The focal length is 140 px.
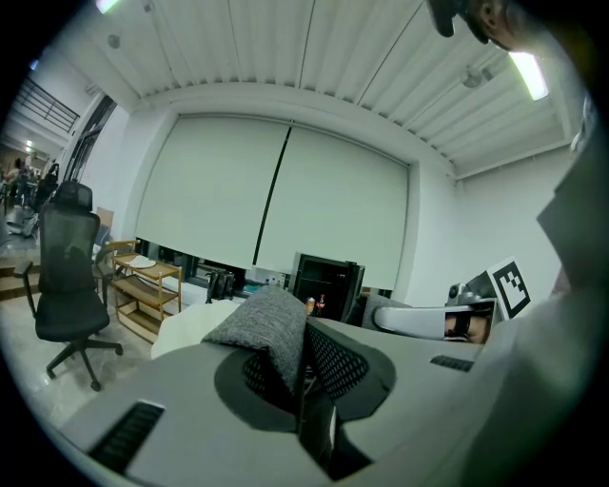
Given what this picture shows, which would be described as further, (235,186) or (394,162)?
(394,162)

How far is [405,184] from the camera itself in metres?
1.676

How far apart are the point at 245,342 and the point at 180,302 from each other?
1.438 meters

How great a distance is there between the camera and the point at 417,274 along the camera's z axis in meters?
1.475

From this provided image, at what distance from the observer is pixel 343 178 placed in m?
1.540

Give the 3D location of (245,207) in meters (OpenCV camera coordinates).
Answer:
(-0.605, -0.372, 1.389)

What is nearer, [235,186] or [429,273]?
[235,186]

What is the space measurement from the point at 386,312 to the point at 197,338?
109.3 centimetres

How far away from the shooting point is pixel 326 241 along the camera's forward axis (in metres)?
1.505

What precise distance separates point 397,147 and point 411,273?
62.74 inches

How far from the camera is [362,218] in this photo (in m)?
1.566

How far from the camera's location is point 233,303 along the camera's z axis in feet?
3.680

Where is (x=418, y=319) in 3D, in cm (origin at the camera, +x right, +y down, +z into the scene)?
(11.5, 7.6, 11.4)

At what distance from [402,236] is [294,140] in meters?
1.779

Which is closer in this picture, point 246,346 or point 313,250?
point 246,346

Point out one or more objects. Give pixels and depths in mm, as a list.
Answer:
- grey padded shoulder strap [268, 325]: 80 mm

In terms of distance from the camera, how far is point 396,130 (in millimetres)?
1375

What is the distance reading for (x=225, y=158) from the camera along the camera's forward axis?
1.357m
